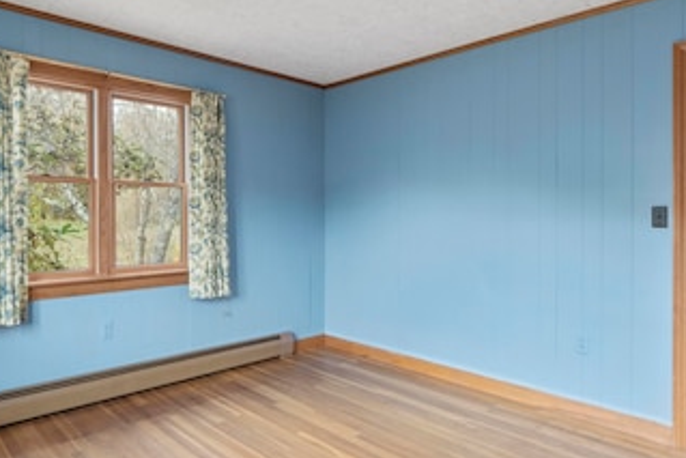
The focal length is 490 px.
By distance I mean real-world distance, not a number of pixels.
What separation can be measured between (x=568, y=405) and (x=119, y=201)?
3391 millimetres

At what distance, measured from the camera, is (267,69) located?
4350 mm

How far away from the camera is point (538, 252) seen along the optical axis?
3487 millimetres

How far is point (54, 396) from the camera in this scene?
10.1 feet

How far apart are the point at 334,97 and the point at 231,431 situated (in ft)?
10.6

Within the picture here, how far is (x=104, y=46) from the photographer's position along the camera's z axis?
3325 millimetres

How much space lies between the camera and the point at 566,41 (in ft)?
10.8

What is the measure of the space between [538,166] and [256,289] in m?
2.48

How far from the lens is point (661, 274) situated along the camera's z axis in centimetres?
299

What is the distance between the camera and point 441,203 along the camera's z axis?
4.03 metres

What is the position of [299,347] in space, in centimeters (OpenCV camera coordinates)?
(-43, 111, 469)

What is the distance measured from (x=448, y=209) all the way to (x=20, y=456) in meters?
3.23

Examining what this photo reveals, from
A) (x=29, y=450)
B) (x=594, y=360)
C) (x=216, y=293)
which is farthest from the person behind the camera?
(x=216, y=293)

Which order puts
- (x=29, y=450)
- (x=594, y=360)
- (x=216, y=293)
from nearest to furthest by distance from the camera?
(x=29, y=450) → (x=594, y=360) → (x=216, y=293)

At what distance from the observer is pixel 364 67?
14.2ft

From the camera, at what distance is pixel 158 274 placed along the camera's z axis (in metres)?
3.66

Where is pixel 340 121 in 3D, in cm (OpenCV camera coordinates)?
(-5, -106, 480)

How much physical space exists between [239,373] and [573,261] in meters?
2.64

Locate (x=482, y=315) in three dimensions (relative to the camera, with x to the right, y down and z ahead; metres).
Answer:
(1.02, 0.64, 3.79)

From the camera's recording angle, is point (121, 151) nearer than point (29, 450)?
No

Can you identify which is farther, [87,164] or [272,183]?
[272,183]

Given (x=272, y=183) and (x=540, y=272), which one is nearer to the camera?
(x=540, y=272)

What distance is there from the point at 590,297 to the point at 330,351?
2408 millimetres
